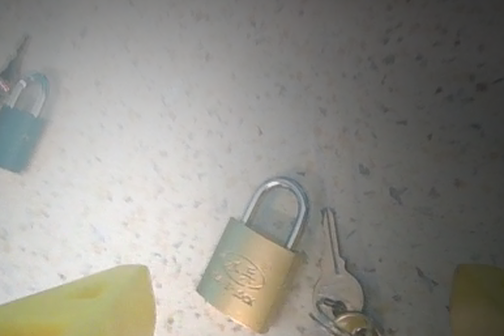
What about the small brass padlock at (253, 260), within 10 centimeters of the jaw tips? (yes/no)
Yes.
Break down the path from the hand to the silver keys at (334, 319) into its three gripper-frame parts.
Right by 0.9 centimeters, down by 4.2 centimeters and forward by 3.0 centimeters.
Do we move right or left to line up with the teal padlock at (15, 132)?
Left.
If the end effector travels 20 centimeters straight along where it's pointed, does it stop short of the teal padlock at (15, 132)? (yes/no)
No.
